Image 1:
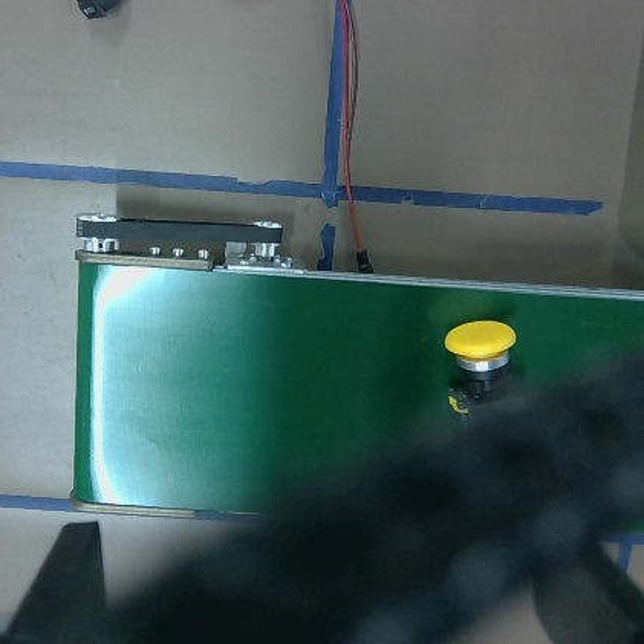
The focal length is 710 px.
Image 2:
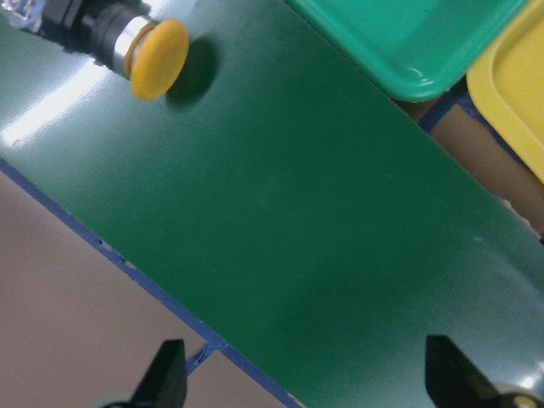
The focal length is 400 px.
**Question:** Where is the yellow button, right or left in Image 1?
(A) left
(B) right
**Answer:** (B)

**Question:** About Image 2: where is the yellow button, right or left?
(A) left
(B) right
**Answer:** (A)

